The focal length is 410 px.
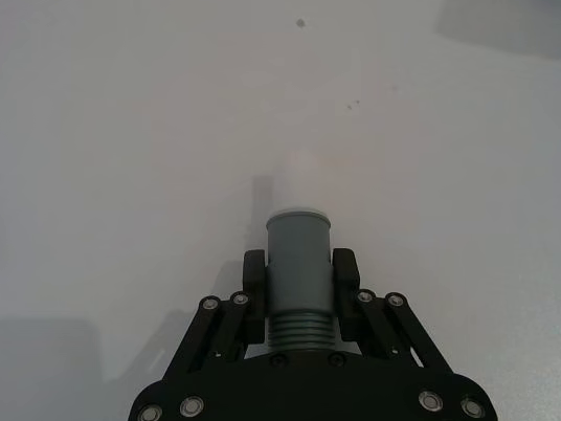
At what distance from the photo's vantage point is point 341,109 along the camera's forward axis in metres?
0.209

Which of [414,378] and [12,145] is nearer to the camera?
[414,378]

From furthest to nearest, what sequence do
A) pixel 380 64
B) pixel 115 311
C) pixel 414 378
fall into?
1. pixel 380 64
2. pixel 115 311
3. pixel 414 378

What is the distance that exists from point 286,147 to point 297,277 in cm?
7.5

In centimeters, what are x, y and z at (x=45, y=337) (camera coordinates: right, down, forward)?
(-9.5, 5.1, 16.5)

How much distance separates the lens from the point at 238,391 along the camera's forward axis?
0.331 ft

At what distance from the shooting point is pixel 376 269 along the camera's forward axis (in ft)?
0.560

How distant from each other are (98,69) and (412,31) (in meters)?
0.178

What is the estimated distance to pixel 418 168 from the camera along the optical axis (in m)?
0.192

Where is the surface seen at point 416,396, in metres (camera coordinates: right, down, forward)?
(0.033, 0.045, 0.098)

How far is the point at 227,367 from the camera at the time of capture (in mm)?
108

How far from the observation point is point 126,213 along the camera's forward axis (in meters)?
0.189

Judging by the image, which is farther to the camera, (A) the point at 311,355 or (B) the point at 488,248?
(B) the point at 488,248

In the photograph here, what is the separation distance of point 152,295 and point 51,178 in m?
0.082

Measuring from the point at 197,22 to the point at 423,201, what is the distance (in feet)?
0.548

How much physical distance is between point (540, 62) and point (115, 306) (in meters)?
0.240

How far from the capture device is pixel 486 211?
18.0 cm

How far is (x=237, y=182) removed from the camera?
19.4 centimetres

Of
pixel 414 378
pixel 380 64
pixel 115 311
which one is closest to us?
pixel 414 378

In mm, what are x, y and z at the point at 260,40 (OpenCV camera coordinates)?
(-12, -97, 235)

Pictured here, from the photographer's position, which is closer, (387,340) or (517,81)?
(387,340)

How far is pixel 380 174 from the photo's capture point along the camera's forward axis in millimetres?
191

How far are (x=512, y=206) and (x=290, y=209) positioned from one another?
10.0cm
